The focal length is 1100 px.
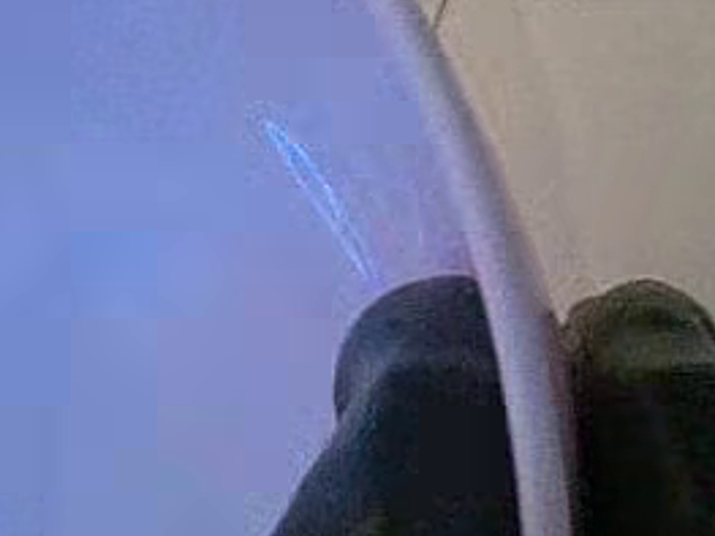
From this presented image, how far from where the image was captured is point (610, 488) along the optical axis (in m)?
0.066

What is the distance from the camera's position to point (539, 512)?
0.210ft

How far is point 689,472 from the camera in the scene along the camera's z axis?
63 millimetres

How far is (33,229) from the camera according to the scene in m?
0.138

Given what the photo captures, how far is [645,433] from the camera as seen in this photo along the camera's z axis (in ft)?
0.215

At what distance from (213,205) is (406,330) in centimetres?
5.5

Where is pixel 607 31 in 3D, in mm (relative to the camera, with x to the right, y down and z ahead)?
(35, -33, 151)

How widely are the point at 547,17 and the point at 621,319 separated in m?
0.095

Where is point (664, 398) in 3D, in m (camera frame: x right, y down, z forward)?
(0.019, 0.008, 0.067)

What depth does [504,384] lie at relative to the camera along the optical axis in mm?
69

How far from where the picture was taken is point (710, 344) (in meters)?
0.074

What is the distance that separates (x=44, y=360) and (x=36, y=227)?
17 millimetres

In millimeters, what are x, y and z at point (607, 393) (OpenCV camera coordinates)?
(16, 8, 70)

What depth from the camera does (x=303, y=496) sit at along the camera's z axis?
6.7 cm

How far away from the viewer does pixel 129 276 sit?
5.22 inches
